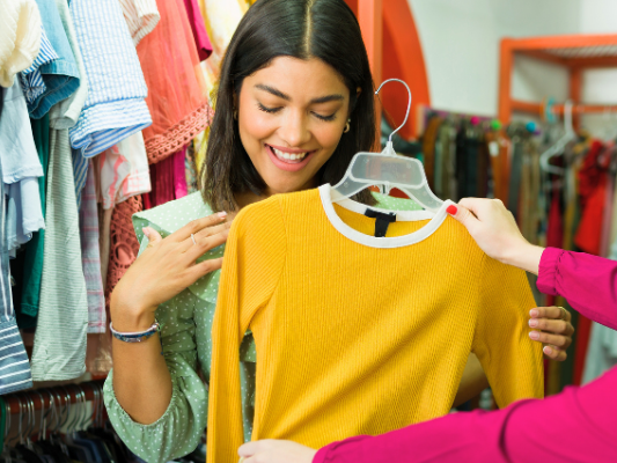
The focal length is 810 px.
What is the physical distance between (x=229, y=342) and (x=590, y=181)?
264 cm

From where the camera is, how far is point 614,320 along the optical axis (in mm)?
1299

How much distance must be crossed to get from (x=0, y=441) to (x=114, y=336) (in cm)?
65

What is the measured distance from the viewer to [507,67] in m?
4.00

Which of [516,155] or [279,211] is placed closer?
[279,211]

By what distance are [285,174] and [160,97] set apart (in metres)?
0.66

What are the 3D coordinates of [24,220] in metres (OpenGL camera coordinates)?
(-0.56, 0.02, -1.69)

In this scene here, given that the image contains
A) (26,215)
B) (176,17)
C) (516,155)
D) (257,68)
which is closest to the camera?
(257,68)

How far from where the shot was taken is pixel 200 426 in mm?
1436

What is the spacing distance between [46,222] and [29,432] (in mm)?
516

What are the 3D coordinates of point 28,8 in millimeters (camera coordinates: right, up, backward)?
(-516, 415, -1586)

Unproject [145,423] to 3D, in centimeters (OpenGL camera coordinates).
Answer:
(-26, -31, -137)

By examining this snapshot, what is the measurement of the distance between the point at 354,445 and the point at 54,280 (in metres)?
0.97

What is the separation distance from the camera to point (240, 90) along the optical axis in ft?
4.81

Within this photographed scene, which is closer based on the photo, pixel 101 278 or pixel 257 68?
pixel 257 68

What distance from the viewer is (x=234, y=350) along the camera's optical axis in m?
1.25

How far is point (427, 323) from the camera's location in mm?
1321

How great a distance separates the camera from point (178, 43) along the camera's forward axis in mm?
1990

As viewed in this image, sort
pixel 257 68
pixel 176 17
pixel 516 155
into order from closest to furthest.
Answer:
pixel 257 68
pixel 176 17
pixel 516 155

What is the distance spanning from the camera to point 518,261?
4.35 feet

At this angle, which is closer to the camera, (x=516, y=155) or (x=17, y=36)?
(x=17, y=36)

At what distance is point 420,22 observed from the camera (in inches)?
143

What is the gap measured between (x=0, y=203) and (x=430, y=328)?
877 mm
